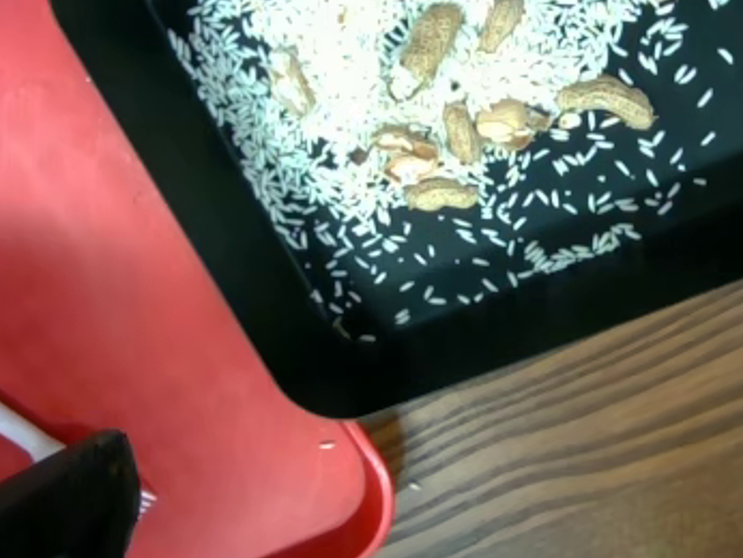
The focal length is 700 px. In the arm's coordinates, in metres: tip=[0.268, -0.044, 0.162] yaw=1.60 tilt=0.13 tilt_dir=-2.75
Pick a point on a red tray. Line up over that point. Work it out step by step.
Red tray: at (35, 275)
Going straight down, the gripper lands at: (495, 169)
Offset right in the picture ≈ -0.190 m
Offset up in the picture ≈ -0.049 m
Picture right, in the arm's axes = (cos(yaw), sin(yaw)) = (cos(1.60), sin(1.60)) = (-0.029, 1.000)
Picture up, in the arm's axes = (-sin(yaw), cos(yaw)) = (-1.000, -0.029)
Move = offset right · picture right + offset up · picture up = -0.190 · (-0.029, 1.000) + (-0.049) · (-1.000, -0.029) = (0.055, -0.189) m
Goal = tip + move = (0.268, -0.044) + (0.055, -0.189) = (0.323, -0.233) m
Length of the move = √(0.055² + (-0.189)²) = 0.197 m
Lined up before the move (within 0.02 m)? 0.197 ≥ 0.02, so no
